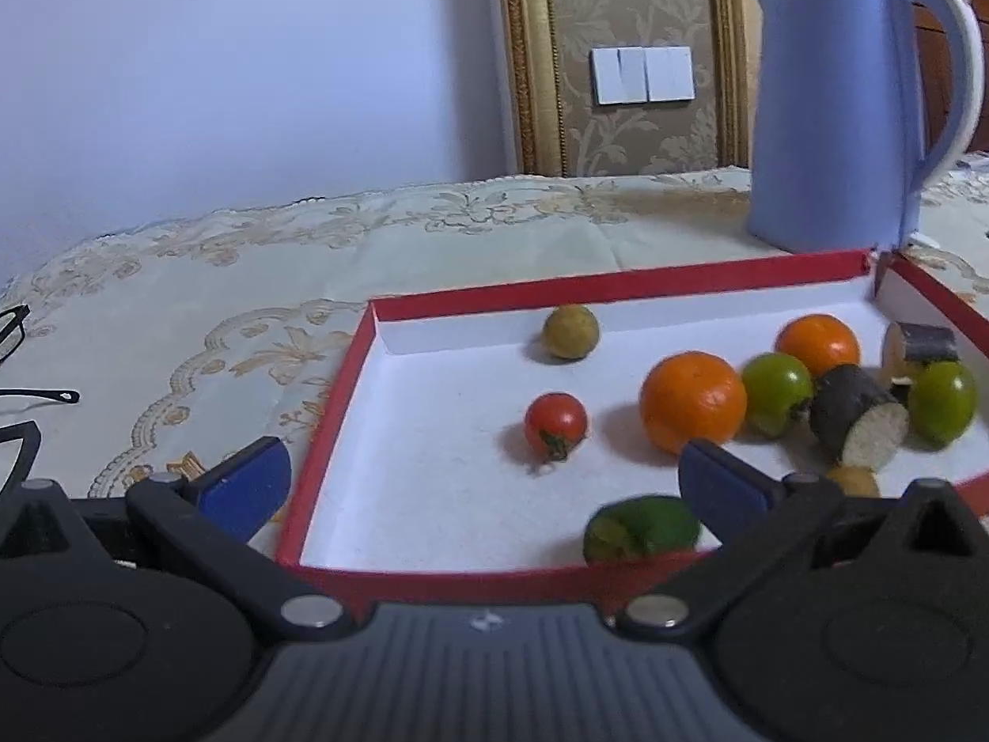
Considering only the red tomato seen at 557,418 and the blue kettle, is the blue kettle in the foreground or the background?
(A) the background
(B) the foreground
A
If the blue kettle were turned to face the red tomato seen at 557,418, would it be facing to the right or left in the photo?
(A) right
(B) left
B
Suppose the picture is spun 180°: on which side of the yellow-brown round fruit seen at 570,331 does the blue kettle land, right or left?
(A) right
(B) left
B
If a point cloud filter discards everything beyond a cutoff distance, which of the red tomato seen at 557,418 or the blue kettle could survive while the other is cut?
(A) the red tomato
(B) the blue kettle
A
If detections are sorted by top-left-origin y in descending order, which comes first, the blue kettle or the yellow-brown round fruit seen at 570,331?
(A) the yellow-brown round fruit
(B) the blue kettle
A
